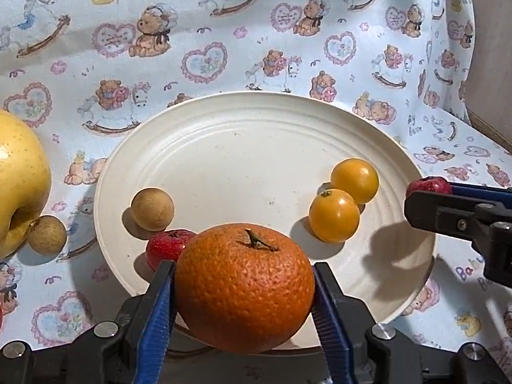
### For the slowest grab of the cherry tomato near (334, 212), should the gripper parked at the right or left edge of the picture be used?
left

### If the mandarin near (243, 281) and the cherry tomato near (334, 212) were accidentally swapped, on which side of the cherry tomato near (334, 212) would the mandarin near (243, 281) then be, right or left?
right

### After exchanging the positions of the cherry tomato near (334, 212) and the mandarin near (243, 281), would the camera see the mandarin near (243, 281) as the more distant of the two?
yes

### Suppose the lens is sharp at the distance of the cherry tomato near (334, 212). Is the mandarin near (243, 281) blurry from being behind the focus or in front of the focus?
in front of the focus

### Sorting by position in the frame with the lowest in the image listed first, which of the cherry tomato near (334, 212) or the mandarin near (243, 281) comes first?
the mandarin

